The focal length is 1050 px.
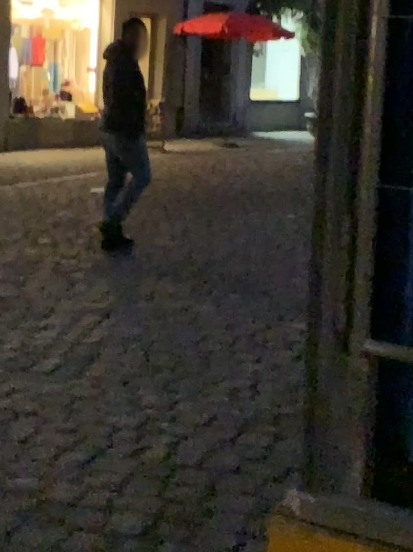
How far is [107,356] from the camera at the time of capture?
478 centimetres

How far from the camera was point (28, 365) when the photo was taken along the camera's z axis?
4.63 meters

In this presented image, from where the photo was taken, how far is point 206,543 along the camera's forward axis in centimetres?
304

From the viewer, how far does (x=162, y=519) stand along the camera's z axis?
318cm

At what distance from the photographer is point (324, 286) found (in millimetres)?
1948
